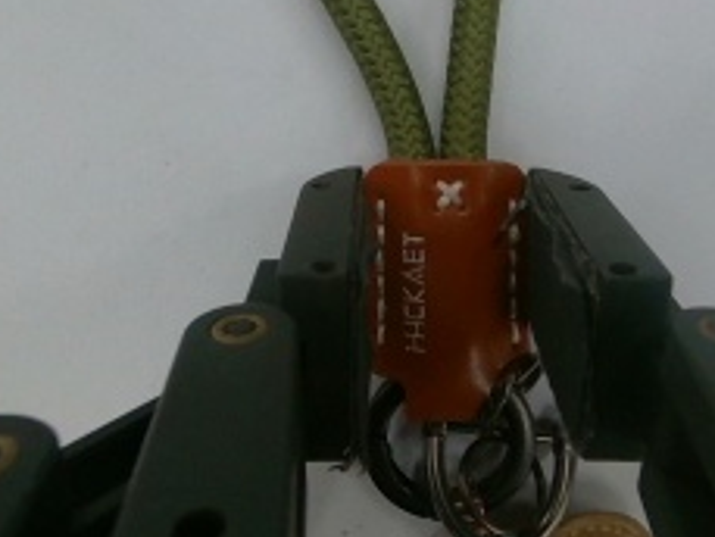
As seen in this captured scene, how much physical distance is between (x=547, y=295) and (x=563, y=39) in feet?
0.15

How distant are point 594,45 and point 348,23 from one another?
0.139 feet

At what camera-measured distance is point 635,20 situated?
0.350ft

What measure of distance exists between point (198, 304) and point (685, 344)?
2.93 inches

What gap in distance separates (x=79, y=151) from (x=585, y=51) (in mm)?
83

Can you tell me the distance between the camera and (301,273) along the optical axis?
0.08 metres

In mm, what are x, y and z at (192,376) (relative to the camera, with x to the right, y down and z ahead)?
(-16, 10, 68)

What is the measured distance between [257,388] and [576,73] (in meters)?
0.08

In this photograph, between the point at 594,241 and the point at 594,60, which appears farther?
the point at 594,60

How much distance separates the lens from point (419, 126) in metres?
0.09

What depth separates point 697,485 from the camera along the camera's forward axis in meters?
0.07

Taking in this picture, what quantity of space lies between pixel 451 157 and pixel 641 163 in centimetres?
3.9

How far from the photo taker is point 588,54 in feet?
0.35

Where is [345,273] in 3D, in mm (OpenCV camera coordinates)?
(-1, 0, 76)

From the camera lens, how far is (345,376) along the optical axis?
78mm

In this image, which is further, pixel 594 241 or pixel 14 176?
pixel 14 176

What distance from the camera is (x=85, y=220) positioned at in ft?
0.37

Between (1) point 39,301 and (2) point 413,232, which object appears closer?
(2) point 413,232

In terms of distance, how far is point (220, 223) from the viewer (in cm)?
11.1

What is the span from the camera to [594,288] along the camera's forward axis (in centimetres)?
7.4

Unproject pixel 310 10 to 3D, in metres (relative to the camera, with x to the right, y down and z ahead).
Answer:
(-0.007, -0.041, 0.107)
